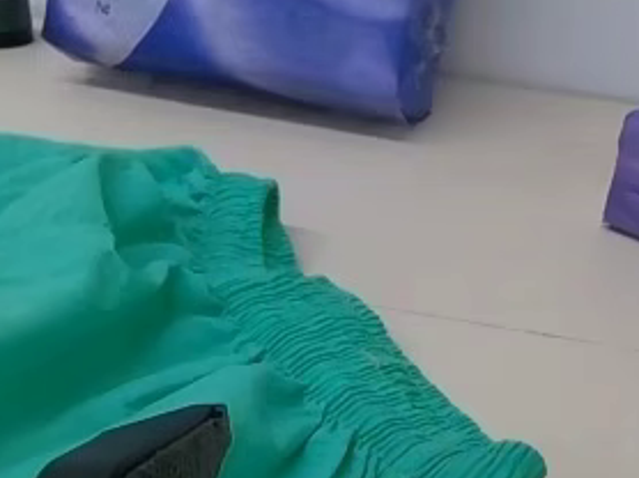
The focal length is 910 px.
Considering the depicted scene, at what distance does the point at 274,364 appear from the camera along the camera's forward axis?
294 mm

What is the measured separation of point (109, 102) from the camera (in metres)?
0.593

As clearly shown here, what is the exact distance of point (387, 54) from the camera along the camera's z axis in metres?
0.540

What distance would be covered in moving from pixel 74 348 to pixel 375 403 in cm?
8.9

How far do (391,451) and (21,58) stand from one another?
0.508 m

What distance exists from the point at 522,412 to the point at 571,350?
0.180ft

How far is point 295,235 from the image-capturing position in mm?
420

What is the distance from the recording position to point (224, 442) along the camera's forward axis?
10.4cm

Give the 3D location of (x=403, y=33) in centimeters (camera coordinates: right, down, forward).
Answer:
(5.0, -11.7, 54.0)

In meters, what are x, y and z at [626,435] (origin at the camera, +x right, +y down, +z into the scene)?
(0.099, 0.063, 0.281)

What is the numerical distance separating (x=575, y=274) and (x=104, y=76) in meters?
0.369

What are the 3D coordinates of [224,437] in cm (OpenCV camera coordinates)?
(-1.1, 2.3, 10.4)

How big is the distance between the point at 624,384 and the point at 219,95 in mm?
378

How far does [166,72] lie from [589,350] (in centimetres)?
35.4

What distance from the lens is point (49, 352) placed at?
0.876 ft

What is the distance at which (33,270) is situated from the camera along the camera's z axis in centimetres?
30.1

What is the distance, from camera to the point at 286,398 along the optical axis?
0.269 metres

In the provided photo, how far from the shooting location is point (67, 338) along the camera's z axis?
0.273 metres
